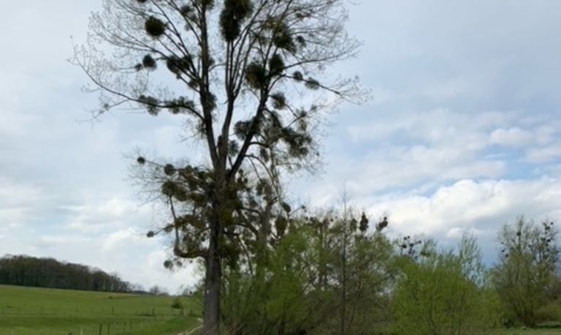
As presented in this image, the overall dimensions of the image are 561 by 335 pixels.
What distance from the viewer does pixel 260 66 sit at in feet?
41.3

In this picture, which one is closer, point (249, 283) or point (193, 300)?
point (249, 283)

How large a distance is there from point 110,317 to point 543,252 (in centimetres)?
4105

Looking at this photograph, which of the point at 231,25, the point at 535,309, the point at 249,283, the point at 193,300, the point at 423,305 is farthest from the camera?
the point at 535,309

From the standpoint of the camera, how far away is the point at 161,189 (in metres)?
12.4

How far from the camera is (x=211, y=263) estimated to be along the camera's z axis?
1179cm

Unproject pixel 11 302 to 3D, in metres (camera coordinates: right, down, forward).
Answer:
(-29.56, 14.80, 65.62)

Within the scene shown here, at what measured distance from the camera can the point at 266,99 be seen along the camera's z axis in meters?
13.0

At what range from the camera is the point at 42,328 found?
158 feet

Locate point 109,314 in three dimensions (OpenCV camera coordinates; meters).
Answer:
(-18.12, 15.64, 63.50)

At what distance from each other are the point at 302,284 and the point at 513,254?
23519 millimetres

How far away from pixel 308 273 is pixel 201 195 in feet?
20.6

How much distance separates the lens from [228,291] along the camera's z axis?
18.6m

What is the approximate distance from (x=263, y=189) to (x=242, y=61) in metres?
3.28

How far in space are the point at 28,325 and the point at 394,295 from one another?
4007 cm

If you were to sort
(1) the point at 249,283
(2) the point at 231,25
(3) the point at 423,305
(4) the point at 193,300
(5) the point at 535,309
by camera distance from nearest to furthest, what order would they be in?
(2) the point at 231,25 → (3) the point at 423,305 → (1) the point at 249,283 → (4) the point at 193,300 → (5) the point at 535,309

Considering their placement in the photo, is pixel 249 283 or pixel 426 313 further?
pixel 249 283

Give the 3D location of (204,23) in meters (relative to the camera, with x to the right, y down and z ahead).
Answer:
(-1.58, -2.99, 12.46)

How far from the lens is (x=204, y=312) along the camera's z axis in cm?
1164

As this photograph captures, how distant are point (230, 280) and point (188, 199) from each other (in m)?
5.83

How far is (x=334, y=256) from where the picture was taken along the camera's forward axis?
18.2 m

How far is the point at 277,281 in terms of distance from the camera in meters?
17.2

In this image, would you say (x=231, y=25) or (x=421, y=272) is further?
(x=421, y=272)
